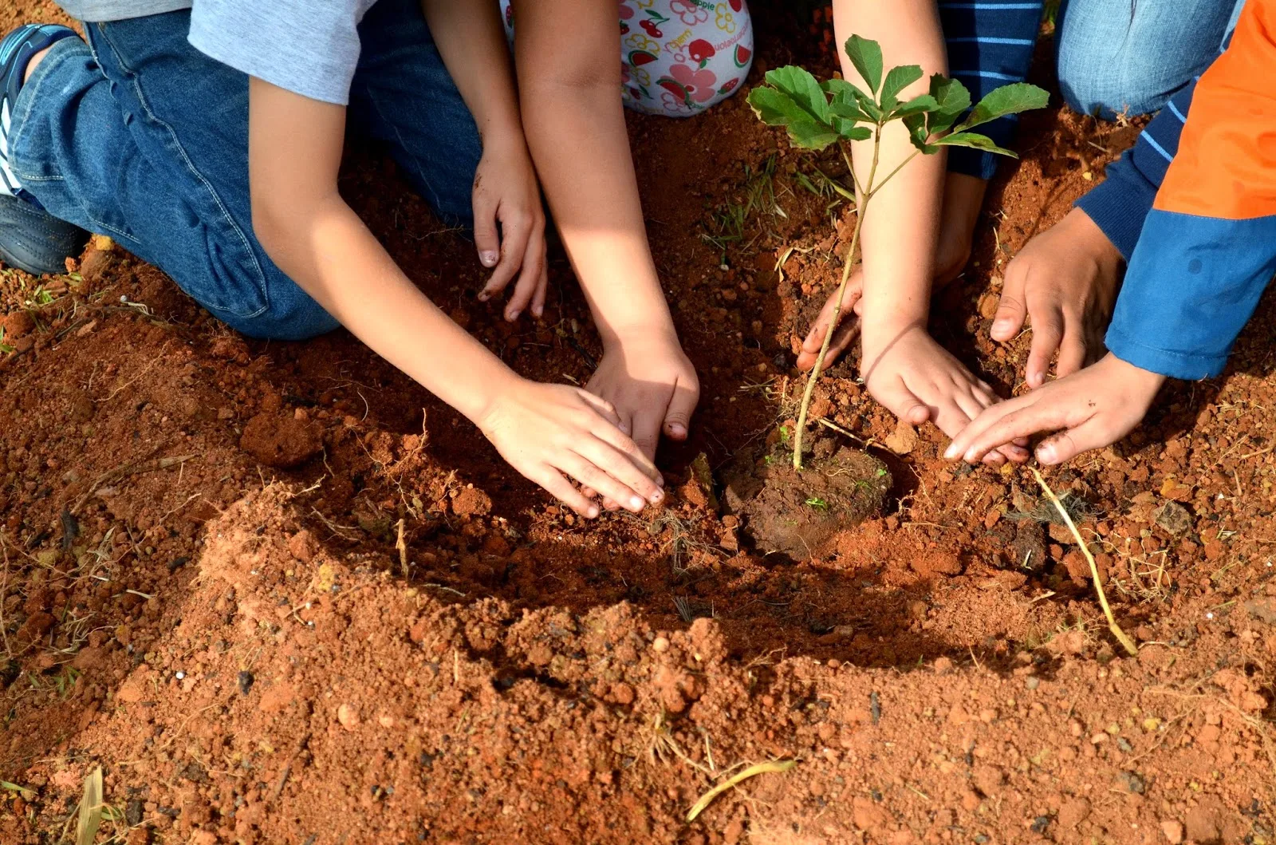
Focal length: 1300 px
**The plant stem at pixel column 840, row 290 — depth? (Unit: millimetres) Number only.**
1085

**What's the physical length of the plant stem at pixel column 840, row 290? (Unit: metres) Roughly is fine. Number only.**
0.27

